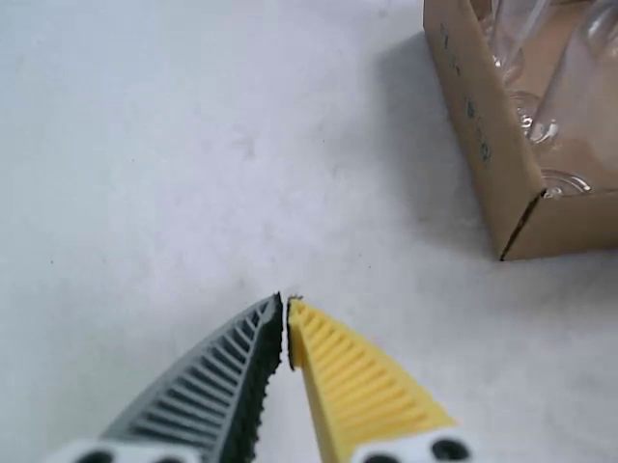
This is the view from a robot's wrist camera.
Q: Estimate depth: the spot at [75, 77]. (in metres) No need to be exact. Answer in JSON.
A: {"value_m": 0.31}
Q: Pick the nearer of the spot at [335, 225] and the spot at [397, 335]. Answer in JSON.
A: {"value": "spot at [397, 335]"}
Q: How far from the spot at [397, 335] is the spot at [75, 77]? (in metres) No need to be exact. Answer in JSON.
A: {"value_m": 0.29}
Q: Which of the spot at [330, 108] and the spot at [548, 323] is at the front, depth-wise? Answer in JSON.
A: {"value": "spot at [548, 323]"}
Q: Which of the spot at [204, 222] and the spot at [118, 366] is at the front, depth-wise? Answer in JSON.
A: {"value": "spot at [118, 366]"}
